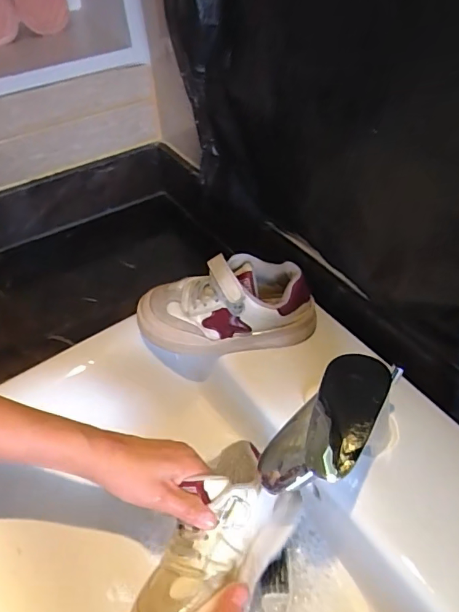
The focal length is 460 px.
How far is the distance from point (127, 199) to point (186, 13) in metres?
0.415

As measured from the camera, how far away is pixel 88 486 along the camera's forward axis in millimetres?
498

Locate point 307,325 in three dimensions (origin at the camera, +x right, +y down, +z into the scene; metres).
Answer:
(0.084, 0.021, 0.497)

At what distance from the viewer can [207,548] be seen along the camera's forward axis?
35.2 centimetres

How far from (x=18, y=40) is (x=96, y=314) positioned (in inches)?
18.77

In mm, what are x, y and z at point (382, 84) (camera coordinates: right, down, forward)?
(112, -162, 337)

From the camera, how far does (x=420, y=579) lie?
365 mm

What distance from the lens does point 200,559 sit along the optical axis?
0.347 meters

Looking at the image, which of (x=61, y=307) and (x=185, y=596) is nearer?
(x=185, y=596)

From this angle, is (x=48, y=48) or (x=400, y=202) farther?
(x=48, y=48)

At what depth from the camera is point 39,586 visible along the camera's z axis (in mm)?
382

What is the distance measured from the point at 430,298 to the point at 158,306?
27.2 cm

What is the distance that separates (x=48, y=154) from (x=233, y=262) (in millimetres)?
482

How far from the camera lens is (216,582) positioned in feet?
1.115

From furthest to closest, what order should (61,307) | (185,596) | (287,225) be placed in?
1. (61,307)
2. (287,225)
3. (185,596)

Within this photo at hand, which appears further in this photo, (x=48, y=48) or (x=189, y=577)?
(x=48, y=48)

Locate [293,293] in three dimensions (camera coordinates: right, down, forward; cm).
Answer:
(6.5, -1.2, 46.6)

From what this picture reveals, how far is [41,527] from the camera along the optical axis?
1.399ft

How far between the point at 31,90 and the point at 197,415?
54.9 cm

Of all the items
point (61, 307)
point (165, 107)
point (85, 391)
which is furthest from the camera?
point (165, 107)

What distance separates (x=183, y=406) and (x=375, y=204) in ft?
1.041

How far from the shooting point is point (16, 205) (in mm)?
808

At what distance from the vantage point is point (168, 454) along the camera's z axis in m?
0.359
